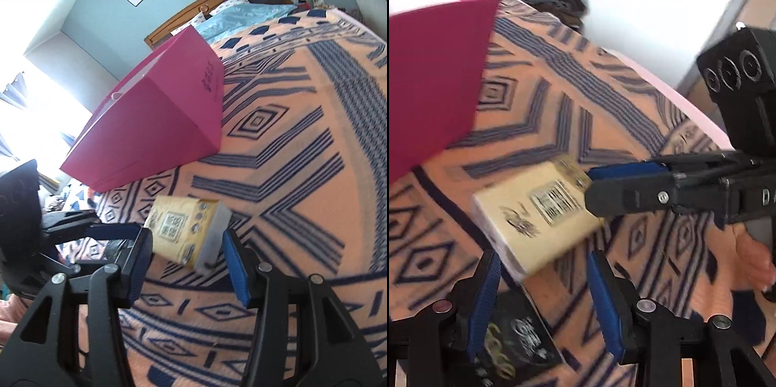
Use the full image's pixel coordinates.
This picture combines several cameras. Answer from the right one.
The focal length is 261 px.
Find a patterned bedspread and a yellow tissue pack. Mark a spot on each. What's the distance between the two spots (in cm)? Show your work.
Patterned bedspread: at (584, 96), depth ≈ 26.3 cm
Yellow tissue pack: at (534, 214), depth ≈ 13.7 cm
Gap in the image plane ≈ 12.4 cm
Depth gap = 26.3 - 13.7 = 12.6 cm
Straight-line distance = sqrt(gap in the image plane^2 + depth gap^2) = sqrt(12.4^2 + 12.6^2) = 17.7 cm
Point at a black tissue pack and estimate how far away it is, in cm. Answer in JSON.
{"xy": [517, 341], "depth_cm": 11.5}
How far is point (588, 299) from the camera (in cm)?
14.3
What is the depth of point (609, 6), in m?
1.189
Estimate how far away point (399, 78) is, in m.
0.098
